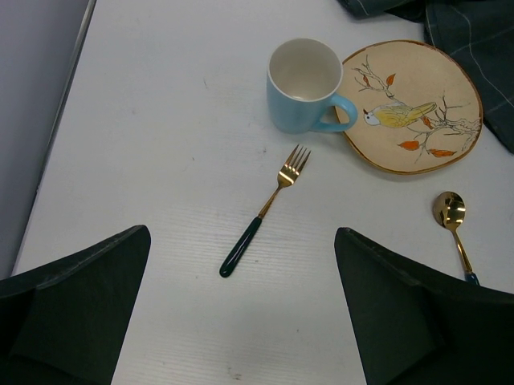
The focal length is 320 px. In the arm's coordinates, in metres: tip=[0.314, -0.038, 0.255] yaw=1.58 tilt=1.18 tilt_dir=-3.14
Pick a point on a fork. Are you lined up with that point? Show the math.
Fork: at (265, 211)
Going straight down, the gripper lands at: (246, 270)
Offset right in the picture: about 0.023 m
Offset up in the picture: about 0.072 m
Picture right, in the arm's axes = (cos(yaw), sin(yaw)) = (cos(1.58), sin(1.58)) = (-0.009, 1.000)
Picture up, in the arm's axes = (-sin(yaw), cos(yaw)) = (-1.000, -0.009)
Move = offset right * picture right + offset up * picture up = 0.023 * (-0.009, 1.000) + 0.072 * (-1.000, -0.009) = (-0.072, 0.022) m
New position = tip + move = (0.314, -0.038) + (-0.072, 0.022) = (0.242, -0.016) m
Distance to move = sqrt((-0.072)^2 + 0.022^2) = 0.075 m
Lined up (within 0.02 m)? 0.075 >= 0.02, so no
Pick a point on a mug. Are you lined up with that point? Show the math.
Mug: at (305, 86)
Going straight down, the gripper lands at: (246, 270)
Offset right in the picture: about 0.073 m
Offset up in the picture: about 0.228 m
Picture right, in the arm's axes = (cos(yaw), sin(yaw)) = (cos(1.58), sin(1.58)) = (-0.009, 1.000)
Picture up, in the arm's axes = (-sin(yaw), cos(yaw)) = (-1.000, -0.009)
Move = offset right * picture right + offset up * picture up = 0.073 * (-0.009, 1.000) + 0.228 * (-1.000, -0.009) = (-0.229, 0.071) m
New position = tip + move = (0.314, -0.038) + (-0.229, 0.071) = (0.085, 0.033) m
Distance to move = sqrt((-0.229)^2 + 0.071^2) = 0.240 m
Lined up (within 0.02 m)? 0.240 >= 0.02, so no
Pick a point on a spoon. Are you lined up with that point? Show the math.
Spoon: at (453, 224)
Going straight down, the gripper lands at: (246, 270)
Offset right in the picture: about 0.255 m
Offset up in the picture: about 0.055 m
Picture right, in the arm's axes = (cos(yaw), sin(yaw)) = (cos(1.58), sin(1.58)) = (-0.009, 1.000)
Picture up, in the arm's axes = (-sin(yaw), cos(yaw)) = (-1.000, -0.009)
Move = offset right * picture right + offset up * picture up = 0.255 * (-0.009, 1.000) + 0.055 * (-1.000, -0.009) = (-0.057, 0.255) m
New position = tip + move = (0.314, -0.038) + (-0.057, 0.255) = (0.257, 0.217) m
Distance to move = sqrt((-0.057)^2 + 0.255^2) = 0.261 m
Lined up (within 0.02 m)? 0.261 >= 0.02, so no
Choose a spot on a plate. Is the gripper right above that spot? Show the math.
Plate: at (412, 105)
Going straight down, the gripper lands at: (246, 270)
Offset right in the picture: about 0.223 m
Offset up in the picture: about 0.219 m
Picture right, in the arm's axes = (cos(yaw), sin(yaw)) = (cos(1.58), sin(1.58)) = (-0.009, 1.000)
Picture up, in the arm's axes = (-sin(yaw), cos(yaw)) = (-1.000, -0.009)
Move = offset right * picture right + offset up * picture up = 0.223 * (-0.009, 1.000) + 0.219 * (-1.000, -0.009) = (-0.221, 0.221) m
New position = tip + move = (0.314, -0.038) + (-0.221, 0.221) = (0.093, 0.183) m
Distance to move = sqrt((-0.221)^2 + 0.221^2) = 0.313 m
Lined up (within 0.02 m)? 0.313 >= 0.02, so no
